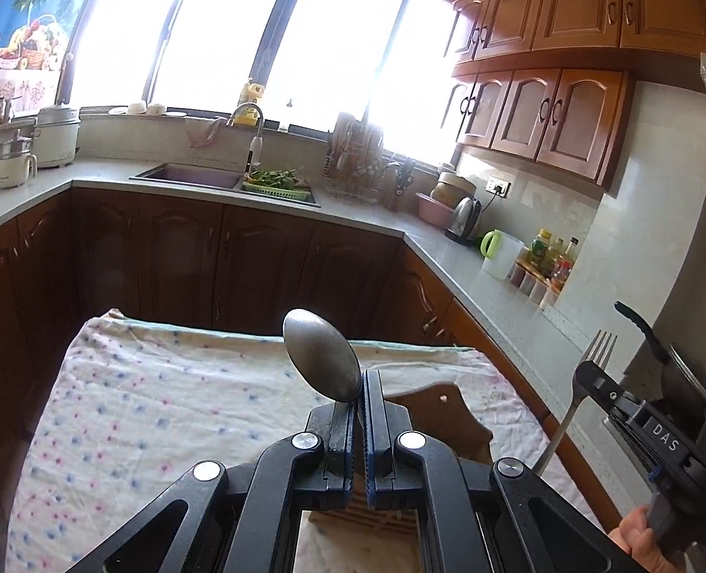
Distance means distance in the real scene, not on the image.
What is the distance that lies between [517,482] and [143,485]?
34.5cm

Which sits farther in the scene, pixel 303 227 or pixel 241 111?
pixel 241 111

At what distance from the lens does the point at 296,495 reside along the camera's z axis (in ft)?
0.214

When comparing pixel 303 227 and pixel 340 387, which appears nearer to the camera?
pixel 340 387

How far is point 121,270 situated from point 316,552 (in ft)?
4.250

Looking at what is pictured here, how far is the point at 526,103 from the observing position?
0.972 m

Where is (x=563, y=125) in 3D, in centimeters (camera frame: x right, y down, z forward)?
(71.7, -56.2, 81.2)

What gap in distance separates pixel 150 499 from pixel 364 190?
1.515 metres

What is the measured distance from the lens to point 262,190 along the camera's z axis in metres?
1.189

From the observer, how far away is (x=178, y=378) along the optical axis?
37.6cm

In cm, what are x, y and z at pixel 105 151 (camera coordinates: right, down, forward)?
(-135.5, -75.7, 123.4)

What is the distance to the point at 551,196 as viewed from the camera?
1.167 meters

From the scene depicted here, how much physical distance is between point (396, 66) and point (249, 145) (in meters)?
0.994

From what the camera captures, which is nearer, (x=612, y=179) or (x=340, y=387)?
(x=340, y=387)

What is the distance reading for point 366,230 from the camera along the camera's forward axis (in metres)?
1.231

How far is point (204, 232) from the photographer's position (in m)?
1.098

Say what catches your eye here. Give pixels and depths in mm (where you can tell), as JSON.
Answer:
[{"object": "kettle", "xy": [464, 218], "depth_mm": 1369}, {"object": "stove", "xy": [643, 384]}, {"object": "sink", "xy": [190, 173], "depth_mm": 1335}, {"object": "floral white cloth", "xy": [153, 423], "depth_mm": 300}, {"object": "grey counter", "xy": [479, 285], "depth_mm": 947}, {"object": "wooden utensil holder", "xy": [448, 415], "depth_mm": 257}]

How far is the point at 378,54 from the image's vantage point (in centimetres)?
151.3
